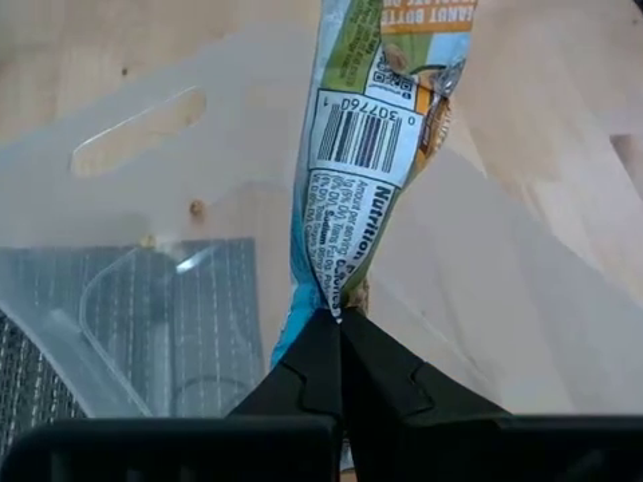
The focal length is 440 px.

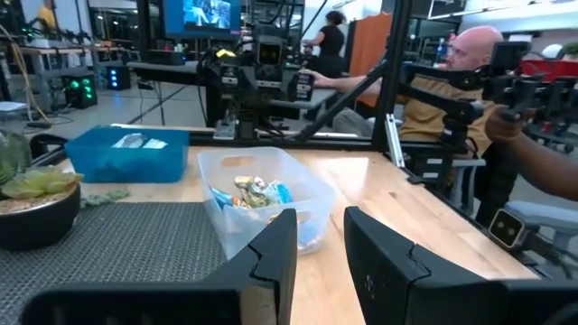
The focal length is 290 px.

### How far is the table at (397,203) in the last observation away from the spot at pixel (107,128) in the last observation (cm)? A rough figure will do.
They're about 58 centimeters apart.

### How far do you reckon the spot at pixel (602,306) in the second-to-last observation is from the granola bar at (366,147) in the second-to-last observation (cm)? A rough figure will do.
Around 20 centimeters.

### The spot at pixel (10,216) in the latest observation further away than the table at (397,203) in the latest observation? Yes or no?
No

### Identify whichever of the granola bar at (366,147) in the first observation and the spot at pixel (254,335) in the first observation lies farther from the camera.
The spot at pixel (254,335) in the first observation is the more distant one.

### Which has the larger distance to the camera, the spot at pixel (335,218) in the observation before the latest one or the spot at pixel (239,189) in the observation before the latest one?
The spot at pixel (239,189) in the observation before the latest one.

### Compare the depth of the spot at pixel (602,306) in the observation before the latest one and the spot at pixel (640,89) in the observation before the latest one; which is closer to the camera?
the spot at pixel (602,306) in the observation before the latest one

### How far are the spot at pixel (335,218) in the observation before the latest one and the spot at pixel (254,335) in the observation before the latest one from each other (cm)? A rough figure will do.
Around 11 centimeters.

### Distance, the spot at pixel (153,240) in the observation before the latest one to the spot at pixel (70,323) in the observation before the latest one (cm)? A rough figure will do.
The distance is about 5 centimeters.

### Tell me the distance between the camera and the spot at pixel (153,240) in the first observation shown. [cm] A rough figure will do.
About 20 centimeters.

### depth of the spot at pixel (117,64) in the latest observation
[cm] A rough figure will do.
The spot at pixel (117,64) in the latest observation sits about 485 centimeters away.

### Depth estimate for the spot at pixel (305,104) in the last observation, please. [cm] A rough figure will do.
Looks like 103 centimeters.

